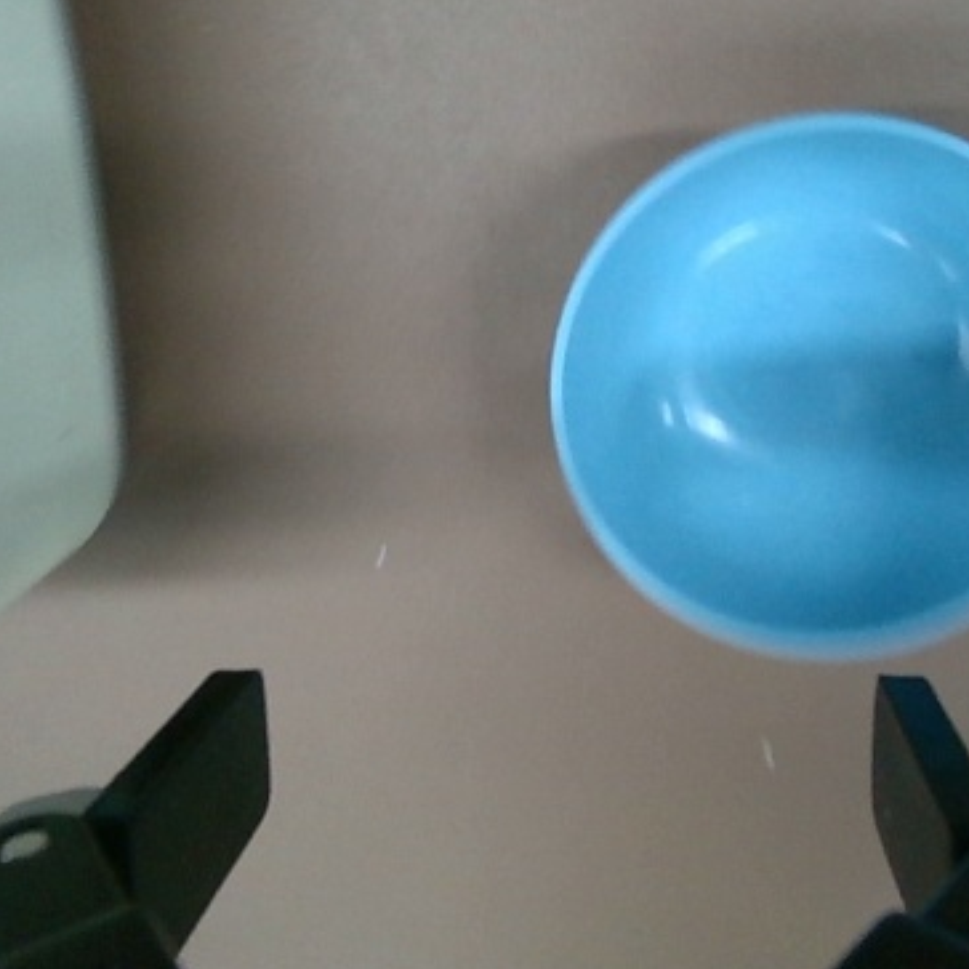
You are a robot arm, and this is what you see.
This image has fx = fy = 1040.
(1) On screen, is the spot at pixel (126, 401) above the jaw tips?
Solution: Yes.
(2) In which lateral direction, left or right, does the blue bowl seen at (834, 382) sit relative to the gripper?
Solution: The answer is right.
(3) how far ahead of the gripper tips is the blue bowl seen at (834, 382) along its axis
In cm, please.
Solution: About 13.1 centimetres.
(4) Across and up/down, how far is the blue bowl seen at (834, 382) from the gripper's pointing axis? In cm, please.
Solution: Shift 6.7 centimetres to the right and 4.1 centimetres up.
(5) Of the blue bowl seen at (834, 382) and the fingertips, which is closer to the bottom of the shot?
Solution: The fingertips are closer to the bottom edge than the blue bowl seen at (834, 382).
